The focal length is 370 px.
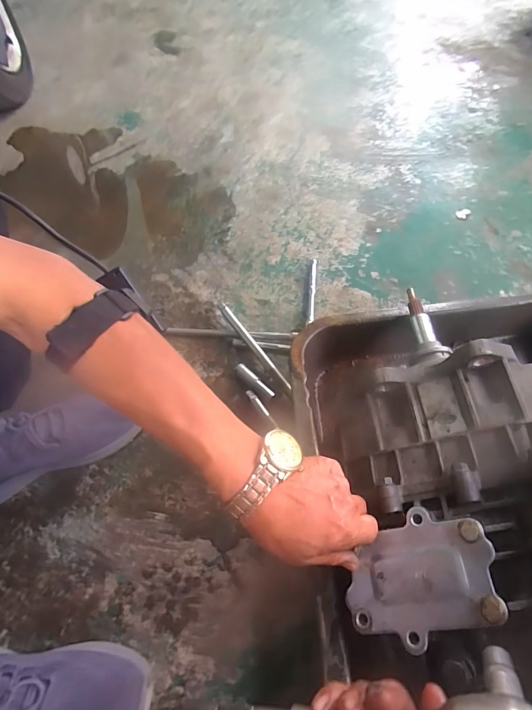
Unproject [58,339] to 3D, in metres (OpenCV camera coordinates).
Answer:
(-0.138, -0.011, 0.281)

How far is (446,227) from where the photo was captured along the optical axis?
0.708 meters

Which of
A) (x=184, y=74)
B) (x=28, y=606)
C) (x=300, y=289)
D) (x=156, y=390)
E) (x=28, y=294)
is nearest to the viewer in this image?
(x=28, y=294)

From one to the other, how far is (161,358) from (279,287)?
43.2 centimetres

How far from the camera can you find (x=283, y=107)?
40.73 inches

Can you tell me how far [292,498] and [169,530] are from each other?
28.0cm

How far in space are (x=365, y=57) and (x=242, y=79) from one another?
393 millimetres

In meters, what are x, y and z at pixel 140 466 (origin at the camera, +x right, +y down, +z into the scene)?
(-0.169, 0.158, 0.563)

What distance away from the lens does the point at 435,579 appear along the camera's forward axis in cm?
28.4

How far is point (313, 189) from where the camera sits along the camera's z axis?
0.834m

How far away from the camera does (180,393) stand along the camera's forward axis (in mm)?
304

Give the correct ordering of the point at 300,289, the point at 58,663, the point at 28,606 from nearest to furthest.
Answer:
the point at 58,663 → the point at 28,606 → the point at 300,289

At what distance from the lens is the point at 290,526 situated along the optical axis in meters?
0.292

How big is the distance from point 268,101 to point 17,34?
2.671ft

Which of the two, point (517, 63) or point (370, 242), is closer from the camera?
point (370, 242)

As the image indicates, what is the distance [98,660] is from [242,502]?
0.933 feet

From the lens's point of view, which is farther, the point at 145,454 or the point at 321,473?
the point at 145,454

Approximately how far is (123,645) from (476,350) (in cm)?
50.9

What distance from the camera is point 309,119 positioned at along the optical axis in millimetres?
989

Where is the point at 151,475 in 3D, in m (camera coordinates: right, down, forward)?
(-0.151, 0.168, 0.553)

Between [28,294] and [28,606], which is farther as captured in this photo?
[28,606]

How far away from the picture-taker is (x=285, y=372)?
61.0 cm

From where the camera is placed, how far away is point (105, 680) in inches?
15.94
